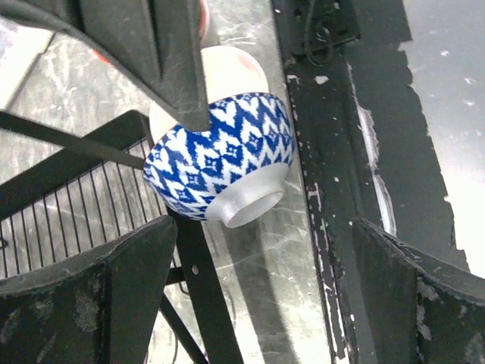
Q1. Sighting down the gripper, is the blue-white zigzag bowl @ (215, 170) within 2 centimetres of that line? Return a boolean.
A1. false

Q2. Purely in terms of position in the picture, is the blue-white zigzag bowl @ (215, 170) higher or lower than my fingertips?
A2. higher

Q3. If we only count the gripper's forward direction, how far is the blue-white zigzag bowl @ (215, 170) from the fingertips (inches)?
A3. 2.0 inches

